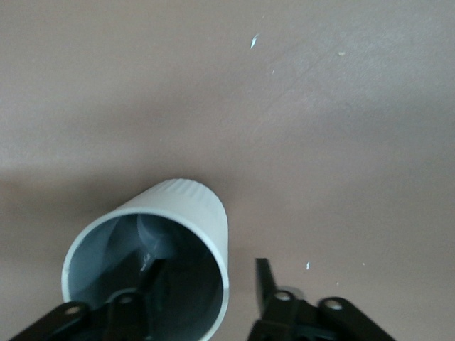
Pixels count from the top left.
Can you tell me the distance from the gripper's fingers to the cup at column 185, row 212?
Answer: 4.4 centimetres
